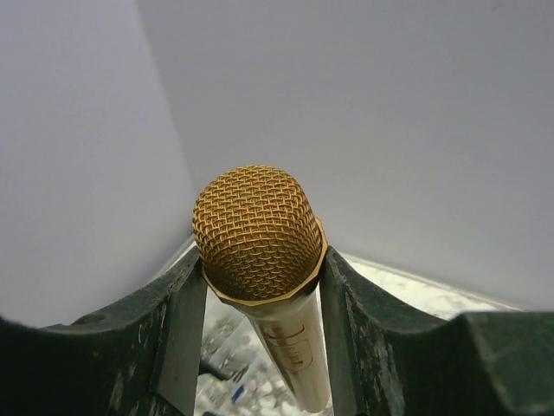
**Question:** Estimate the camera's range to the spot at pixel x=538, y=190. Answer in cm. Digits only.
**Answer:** 50.0

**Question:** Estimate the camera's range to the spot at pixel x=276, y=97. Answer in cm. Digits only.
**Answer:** 60.8

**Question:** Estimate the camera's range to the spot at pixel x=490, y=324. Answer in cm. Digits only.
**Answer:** 3.4

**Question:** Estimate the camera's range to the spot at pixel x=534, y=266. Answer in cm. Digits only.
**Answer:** 57.8

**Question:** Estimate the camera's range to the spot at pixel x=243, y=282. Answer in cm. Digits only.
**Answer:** 11.6

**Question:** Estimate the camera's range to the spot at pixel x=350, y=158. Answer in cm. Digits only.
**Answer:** 61.7

